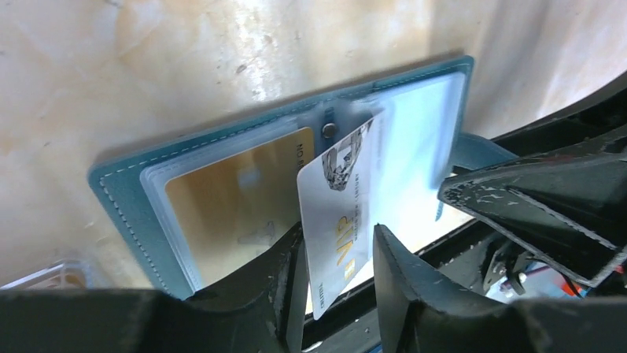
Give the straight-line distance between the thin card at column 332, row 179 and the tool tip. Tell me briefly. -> The gap is 3.4 cm.
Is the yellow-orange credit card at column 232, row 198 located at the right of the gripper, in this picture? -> No
